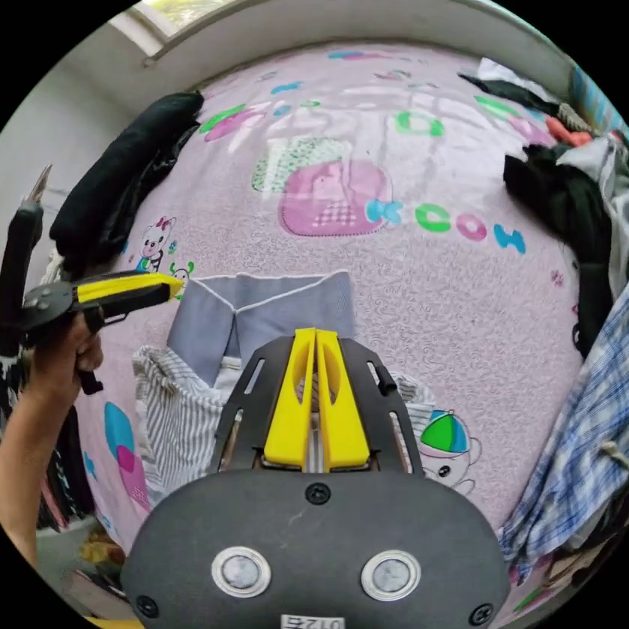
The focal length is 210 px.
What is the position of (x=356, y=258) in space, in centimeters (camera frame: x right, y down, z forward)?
(4.3, -5.8, 21.0)

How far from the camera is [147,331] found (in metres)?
0.268

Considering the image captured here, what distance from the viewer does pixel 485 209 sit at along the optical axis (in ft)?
0.621

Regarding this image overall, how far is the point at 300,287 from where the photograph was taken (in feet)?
0.703

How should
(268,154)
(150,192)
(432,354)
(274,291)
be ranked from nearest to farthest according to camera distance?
1. (432,354)
2. (274,291)
3. (268,154)
4. (150,192)

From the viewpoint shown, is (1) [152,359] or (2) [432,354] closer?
(2) [432,354]

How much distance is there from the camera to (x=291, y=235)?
235mm

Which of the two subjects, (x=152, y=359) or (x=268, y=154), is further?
(x=268, y=154)

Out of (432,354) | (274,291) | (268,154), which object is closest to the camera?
(432,354)

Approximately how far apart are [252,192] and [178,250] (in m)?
0.145

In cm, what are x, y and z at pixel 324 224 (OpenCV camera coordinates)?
(1.2, -10.2, 22.8)

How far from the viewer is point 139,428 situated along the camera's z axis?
212 mm

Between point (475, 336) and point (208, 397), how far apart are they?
0.900ft

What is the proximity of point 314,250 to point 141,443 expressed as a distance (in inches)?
14.15

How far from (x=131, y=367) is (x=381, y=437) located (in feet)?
1.282

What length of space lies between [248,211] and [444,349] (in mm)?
285

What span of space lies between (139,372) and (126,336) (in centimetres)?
11.3

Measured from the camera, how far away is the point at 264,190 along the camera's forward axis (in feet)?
0.867

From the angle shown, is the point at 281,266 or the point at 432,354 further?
the point at 281,266

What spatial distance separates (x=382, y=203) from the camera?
0.219 metres

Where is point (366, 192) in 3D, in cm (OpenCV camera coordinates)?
(6.2, -14.7, 22.7)

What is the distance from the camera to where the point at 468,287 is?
17.8 cm

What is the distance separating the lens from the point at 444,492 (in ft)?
0.122
